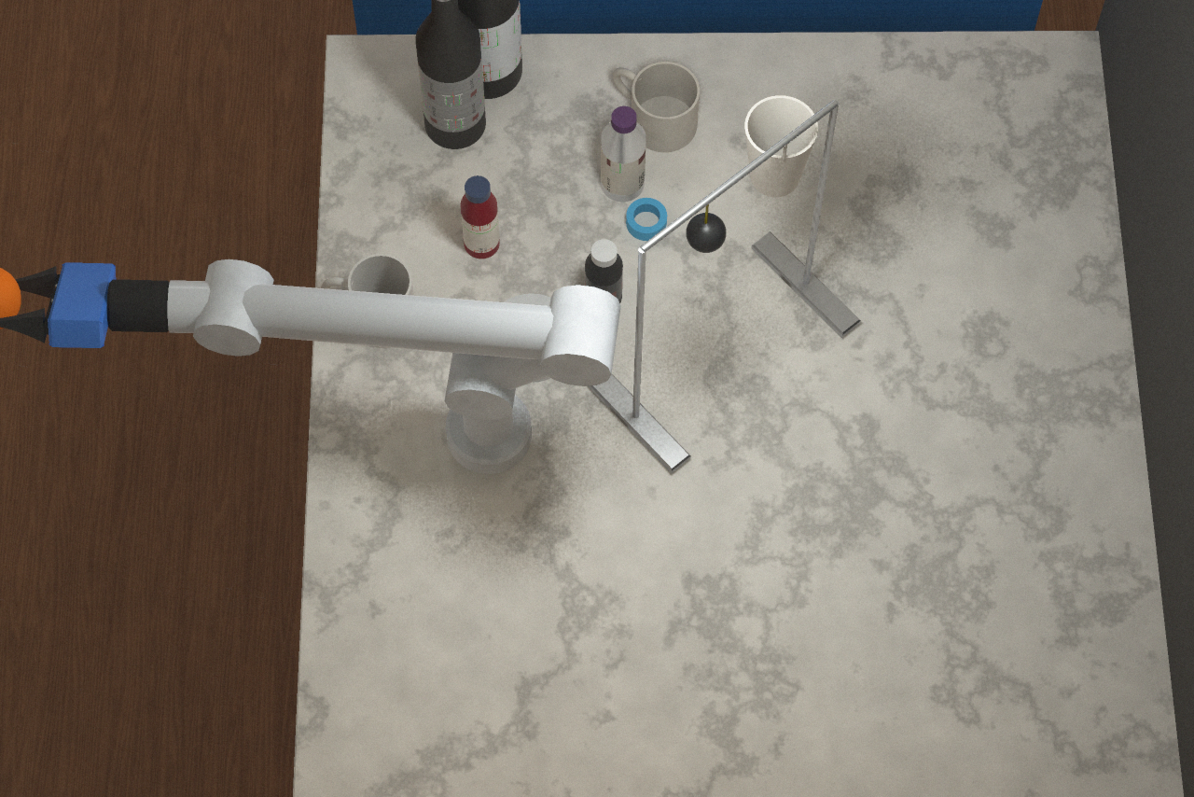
Operator: what is distance of the mug near <663, 104> to the camera
Use m. Tell me briefly.
Robot: Somewhere near 3.16 meters.
Operator: dist the spot at pixel <238, 435> to the mug near <663, 104>? Use m. Tell me briefly.
Robot: My estimate is 1.04 meters.
Operator: Can you tell how far the cup near <768, 132> is from the camera? Use m. Tell me briefly.
Robot: Somewhere near 2.77 meters.
Operator: Distance of the ball near <706, 232> from the lens? Use m. Tell me briefly.
Robot: 2.67 meters, roughly.
Operator: Depth check: which is nearer the camera, the bottle near <623, 156> or the spot at pixel <238, 435>? Tell me briefly.
Robot: That would be the bottle near <623, 156>.
